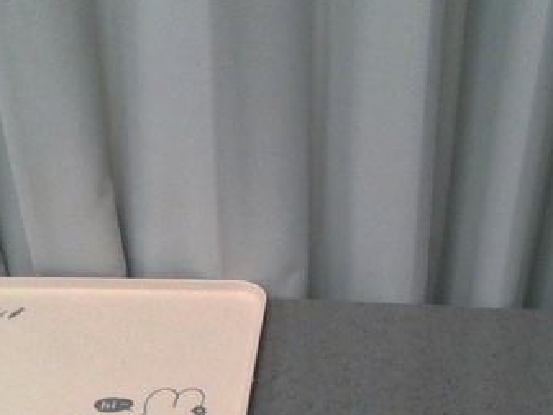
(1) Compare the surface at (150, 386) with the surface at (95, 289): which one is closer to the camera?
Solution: the surface at (150, 386)
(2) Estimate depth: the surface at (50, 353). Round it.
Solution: roughly 60 centimetres
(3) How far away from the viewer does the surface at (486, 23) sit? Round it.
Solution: roughly 59 centimetres
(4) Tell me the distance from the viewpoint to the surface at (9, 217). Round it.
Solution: roughly 69 centimetres
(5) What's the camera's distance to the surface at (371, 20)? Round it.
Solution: roughly 57 centimetres
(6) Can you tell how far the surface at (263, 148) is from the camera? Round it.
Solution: roughly 62 centimetres
